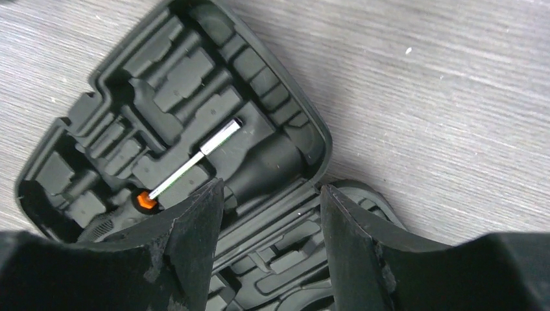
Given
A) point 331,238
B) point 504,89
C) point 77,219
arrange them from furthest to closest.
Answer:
1. point 77,219
2. point 504,89
3. point 331,238

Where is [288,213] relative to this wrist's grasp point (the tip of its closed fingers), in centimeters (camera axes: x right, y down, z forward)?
(1.1, 2.3, 4.5)

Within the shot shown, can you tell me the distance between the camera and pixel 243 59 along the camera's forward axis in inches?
7.29

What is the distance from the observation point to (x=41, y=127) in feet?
0.82

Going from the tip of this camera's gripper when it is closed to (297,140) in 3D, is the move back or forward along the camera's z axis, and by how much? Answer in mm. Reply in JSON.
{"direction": "forward", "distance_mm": 43}

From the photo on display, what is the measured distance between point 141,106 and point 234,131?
0.08 metres

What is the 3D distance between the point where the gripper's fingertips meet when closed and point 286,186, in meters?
0.04

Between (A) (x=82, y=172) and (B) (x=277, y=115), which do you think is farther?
(A) (x=82, y=172)

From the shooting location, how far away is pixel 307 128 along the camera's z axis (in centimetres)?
19.0

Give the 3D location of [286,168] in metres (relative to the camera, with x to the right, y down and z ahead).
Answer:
(0.007, 0.008, 0.194)

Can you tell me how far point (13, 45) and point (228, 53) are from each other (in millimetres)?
191

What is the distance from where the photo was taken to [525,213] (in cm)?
18.9

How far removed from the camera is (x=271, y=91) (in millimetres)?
187

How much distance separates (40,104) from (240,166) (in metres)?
0.19

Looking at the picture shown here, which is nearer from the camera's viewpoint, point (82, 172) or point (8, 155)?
point (82, 172)

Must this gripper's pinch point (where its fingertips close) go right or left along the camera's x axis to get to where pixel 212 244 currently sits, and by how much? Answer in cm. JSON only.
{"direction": "left", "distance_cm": 2.5}

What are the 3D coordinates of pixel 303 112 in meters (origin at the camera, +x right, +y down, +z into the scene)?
(0.018, -0.029, 0.187)

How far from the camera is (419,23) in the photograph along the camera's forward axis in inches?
6.60

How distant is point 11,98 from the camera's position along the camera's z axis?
0.25 meters

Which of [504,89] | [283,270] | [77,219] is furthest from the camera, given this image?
[77,219]

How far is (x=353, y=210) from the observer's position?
10.1 centimetres

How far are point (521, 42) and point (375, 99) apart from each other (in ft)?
0.28

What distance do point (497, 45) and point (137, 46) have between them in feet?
0.72

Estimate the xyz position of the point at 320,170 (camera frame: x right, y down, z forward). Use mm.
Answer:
(28, 9, 178)

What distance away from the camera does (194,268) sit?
0.10 meters

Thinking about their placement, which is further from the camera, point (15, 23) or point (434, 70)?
point (15, 23)
